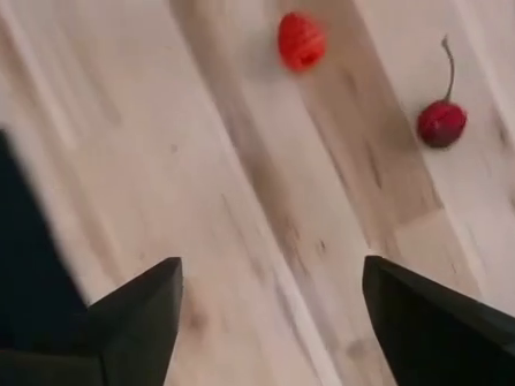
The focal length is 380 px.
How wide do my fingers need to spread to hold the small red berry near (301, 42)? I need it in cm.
2.6cm
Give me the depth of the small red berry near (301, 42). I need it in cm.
17.8cm
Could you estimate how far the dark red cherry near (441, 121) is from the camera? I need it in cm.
17.9cm
